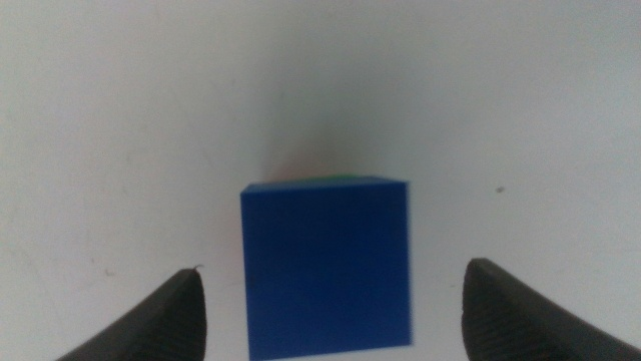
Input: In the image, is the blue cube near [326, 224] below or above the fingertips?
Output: Above
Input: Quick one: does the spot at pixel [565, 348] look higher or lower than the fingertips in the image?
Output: Lower
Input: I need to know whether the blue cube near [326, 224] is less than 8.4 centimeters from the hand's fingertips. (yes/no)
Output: Yes
